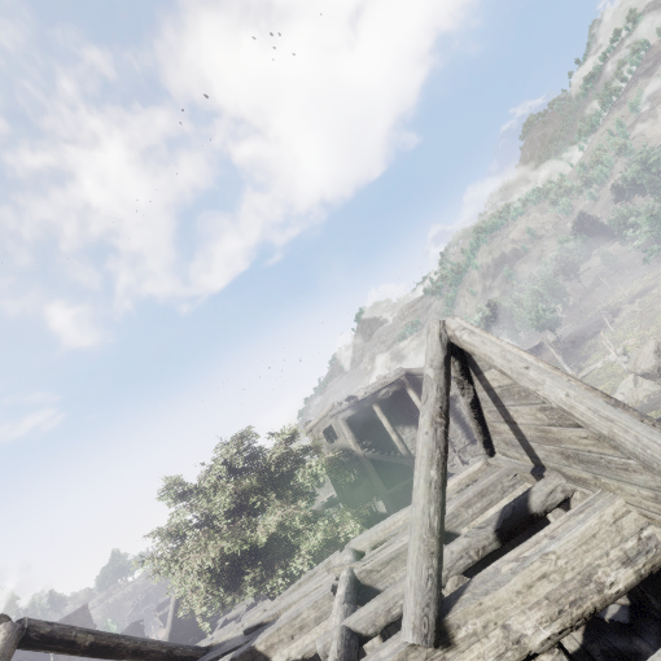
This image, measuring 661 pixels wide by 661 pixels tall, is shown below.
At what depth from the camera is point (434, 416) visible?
20.7ft

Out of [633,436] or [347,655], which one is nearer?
[633,436]

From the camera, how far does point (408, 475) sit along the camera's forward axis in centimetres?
2586

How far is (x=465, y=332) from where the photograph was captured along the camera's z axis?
6.74m

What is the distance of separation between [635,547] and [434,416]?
2782 millimetres

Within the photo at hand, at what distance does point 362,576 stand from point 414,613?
4.30 meters

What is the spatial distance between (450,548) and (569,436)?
274 cm

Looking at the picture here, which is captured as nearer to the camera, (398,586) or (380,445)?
(398,586)

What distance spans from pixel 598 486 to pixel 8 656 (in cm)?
937

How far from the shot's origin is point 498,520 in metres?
6.70

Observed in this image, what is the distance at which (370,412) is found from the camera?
27.1m

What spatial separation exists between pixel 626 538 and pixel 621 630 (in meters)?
4.11

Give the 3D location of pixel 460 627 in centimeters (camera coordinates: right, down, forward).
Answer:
(155, 353, 490)

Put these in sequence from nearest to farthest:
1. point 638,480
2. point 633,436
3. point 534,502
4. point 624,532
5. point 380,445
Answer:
point 633,436 < point 638,480 < point 624,532 < point 534,502 < point 380,445

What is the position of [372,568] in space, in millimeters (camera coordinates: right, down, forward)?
(905, 5022, 8758)

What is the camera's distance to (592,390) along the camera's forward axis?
4516 mm

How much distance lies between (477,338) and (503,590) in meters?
3.33

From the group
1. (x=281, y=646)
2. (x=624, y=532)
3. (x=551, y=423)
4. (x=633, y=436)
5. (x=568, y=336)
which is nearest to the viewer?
(x=633, y=436)

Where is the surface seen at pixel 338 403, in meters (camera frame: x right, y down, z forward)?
(0.59, 4.68, 26.25)

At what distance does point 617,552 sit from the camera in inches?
191

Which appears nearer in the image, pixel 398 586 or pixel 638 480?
pixel 638 480

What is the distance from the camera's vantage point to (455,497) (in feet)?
33.5

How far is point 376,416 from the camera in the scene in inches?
1061
